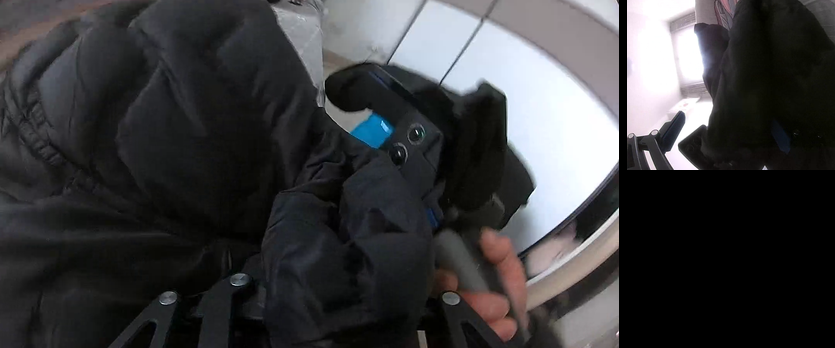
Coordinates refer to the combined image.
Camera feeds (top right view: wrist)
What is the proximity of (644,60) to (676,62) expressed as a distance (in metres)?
1.213

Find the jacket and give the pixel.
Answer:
(780, 66)

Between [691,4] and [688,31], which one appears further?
[688,31]

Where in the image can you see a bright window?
(687,57)

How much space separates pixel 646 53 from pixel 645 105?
1162 millimetres

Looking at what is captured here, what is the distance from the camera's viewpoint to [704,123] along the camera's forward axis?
168.4 centimetres

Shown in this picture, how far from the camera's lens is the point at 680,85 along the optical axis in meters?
2.814

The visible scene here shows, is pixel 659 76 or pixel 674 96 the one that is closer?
pixel 659 76

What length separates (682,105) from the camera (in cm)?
207.4

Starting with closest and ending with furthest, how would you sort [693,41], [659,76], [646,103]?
[646,103], [659,76], [693,41]

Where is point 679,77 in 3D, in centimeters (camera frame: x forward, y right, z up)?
(277.4, -159.2, 21.9)

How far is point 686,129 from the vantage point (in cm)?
150.4

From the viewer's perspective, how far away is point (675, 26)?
2294mm

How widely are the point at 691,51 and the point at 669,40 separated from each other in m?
0.889

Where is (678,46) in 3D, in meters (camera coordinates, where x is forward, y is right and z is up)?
(2.538, -1.603, 1.193)

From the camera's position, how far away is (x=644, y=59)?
4.813ft

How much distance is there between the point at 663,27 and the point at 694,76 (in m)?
1.844

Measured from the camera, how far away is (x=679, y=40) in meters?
2.483

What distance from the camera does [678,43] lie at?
251.4cm
